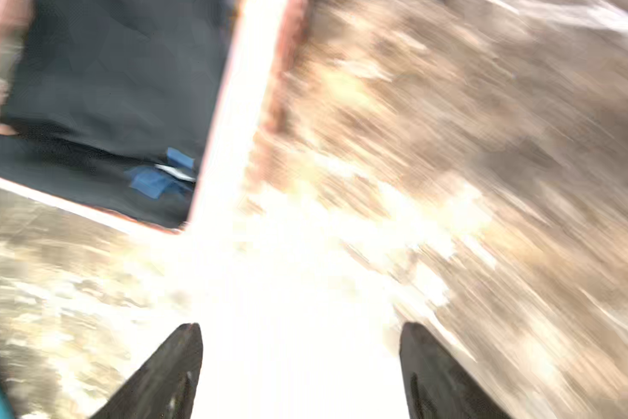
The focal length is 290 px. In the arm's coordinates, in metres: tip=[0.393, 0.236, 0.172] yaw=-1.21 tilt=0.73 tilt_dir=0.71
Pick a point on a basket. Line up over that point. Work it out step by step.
Basket: pixel (246, 85)
Going straight down, the gripper lands at: (352, 275)
Error right in the picture ~ -0.056 m
Error up in the picture ~ 0.123 m
Picture right, in the arm's axes = (cos(yaw), sin(yaw)) = (cos(-1.21), sin(-1.21)) = (0.353, -0.936)
Picture up, in the arm's axes = (-sin(yaw), cos(yaw)) = (0.936, 0.353)
Move = error right * picture right + error up * picture up = -0.056 * (0.353, -0.936) + 0.123 * (0.936, 0.353) = (0.095, 0.096) m
New position = tip + move = (0.393, 0.236) + (0.095, 0.096) = (0.488, 0.332) m
Length of the move = sqrt(0.095**2 + 0.096**2) = 0.135 m
Already lined up (within 0.02 m)? 0.135 >= 0.02, so no
